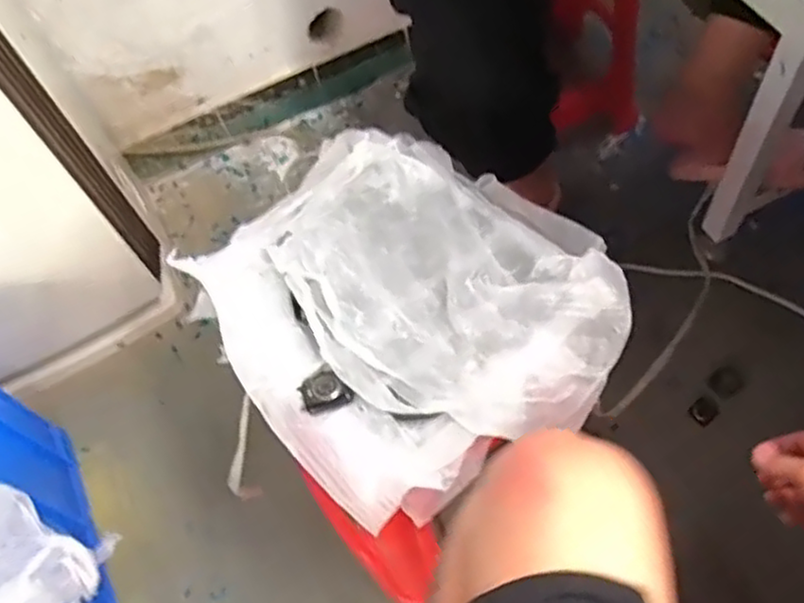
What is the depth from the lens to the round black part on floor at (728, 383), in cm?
108.1
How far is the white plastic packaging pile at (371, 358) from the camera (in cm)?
64.5
